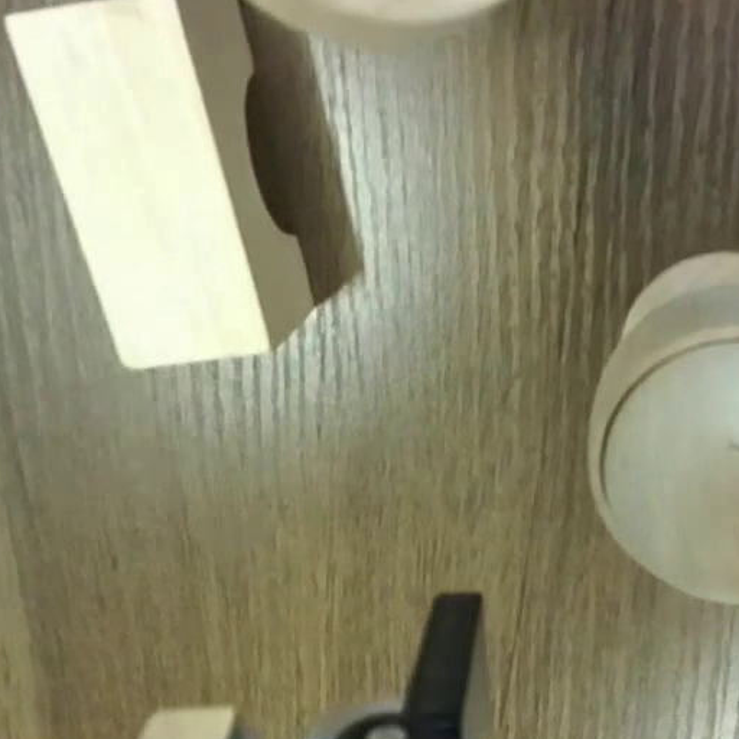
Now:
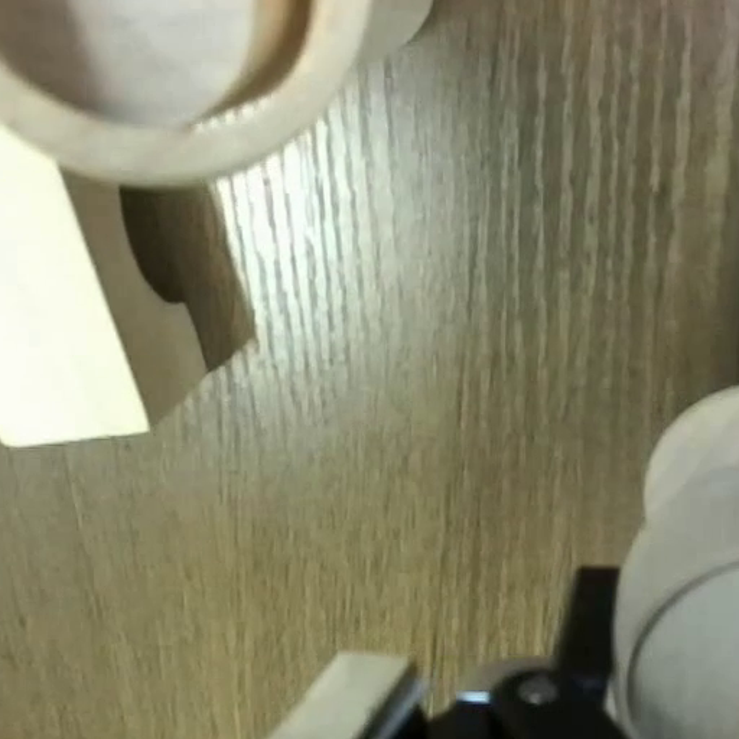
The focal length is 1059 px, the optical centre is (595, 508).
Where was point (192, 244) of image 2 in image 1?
[306, 173]
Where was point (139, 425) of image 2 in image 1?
[259, 343]
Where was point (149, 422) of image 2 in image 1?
[268, 341]
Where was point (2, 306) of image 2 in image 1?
[132, 224]
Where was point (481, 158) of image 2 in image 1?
[595, 87]
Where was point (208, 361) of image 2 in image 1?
[315, 295]
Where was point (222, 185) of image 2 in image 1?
[339, 115]
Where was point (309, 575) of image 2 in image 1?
[402, 513]
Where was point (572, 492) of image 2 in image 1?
hidden
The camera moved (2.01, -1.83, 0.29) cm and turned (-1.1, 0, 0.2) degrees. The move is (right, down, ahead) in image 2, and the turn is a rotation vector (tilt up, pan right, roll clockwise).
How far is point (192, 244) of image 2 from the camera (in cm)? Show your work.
Match in image 1: (306, 173)
Lens distortion: small
Without the rotation = (306, 173) rotated by (1.1, 0, -0.2) degrees = (303, 152)
Disparity in x = 303 - 192 = 111 px
Pixels from centre = 303 - 595 = -292 px
Depth = (focal length * move right - pixels from centre * move ahead) / disparity = (1059 * 2.01 - (-292) * 0.29) / 111 = (2128.59 - (-84.68)) / 111 = 2213.27 / 111 = 19.9 cm
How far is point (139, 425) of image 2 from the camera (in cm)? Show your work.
Match in image 1: (259, 343)
Lens distortion: small
Without the rotation = (259, 343) rotated by (1.1, 0, -0.2) degrees = (257, 323)
Disparity in x = 257 - 139 = 118 px
Pixels from centre = 257 - 595 = -338 px
Depth = (focal length * move right - pixels from centre * move ahead) / disparity = (1059 * 2.01 - (-338) * 0.29) / 118 = (2128.59 - (-98.02)) / 118 = 2226.61 / 118 = 18.9 cm
